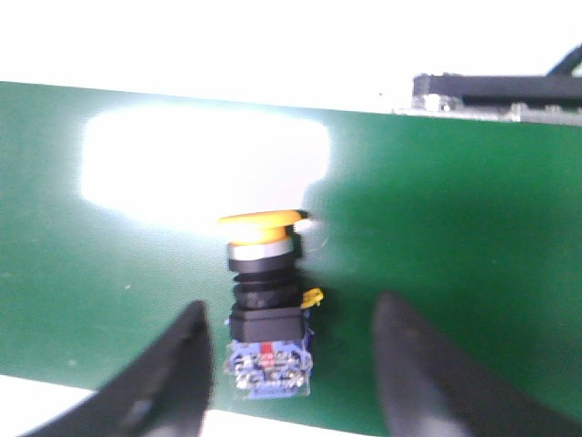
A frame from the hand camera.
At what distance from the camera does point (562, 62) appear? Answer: 23.1 cm
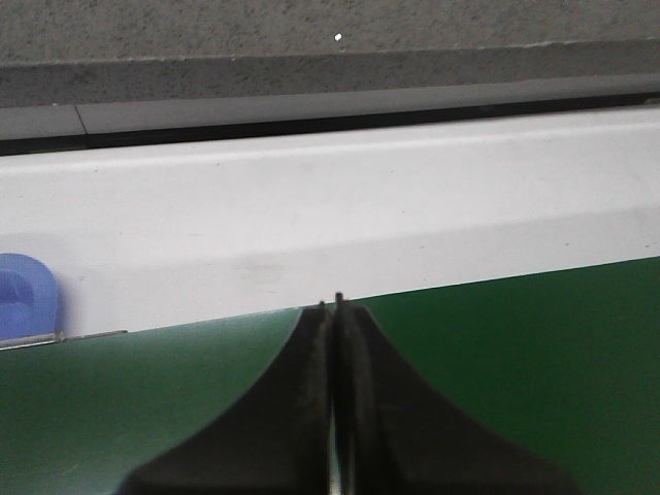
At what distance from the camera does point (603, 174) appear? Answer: 45.1 cm
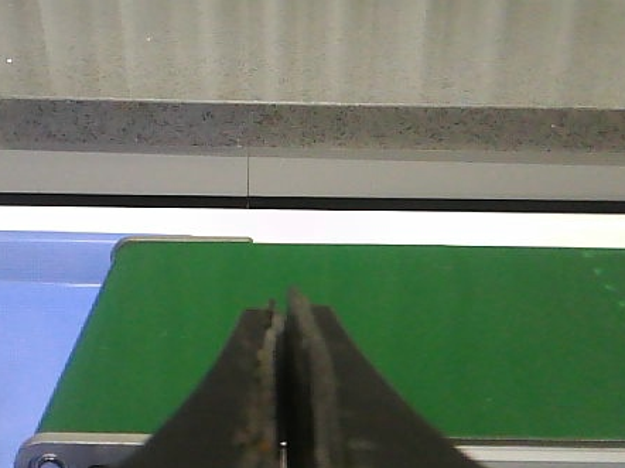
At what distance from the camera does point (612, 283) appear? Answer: 36.9 cm
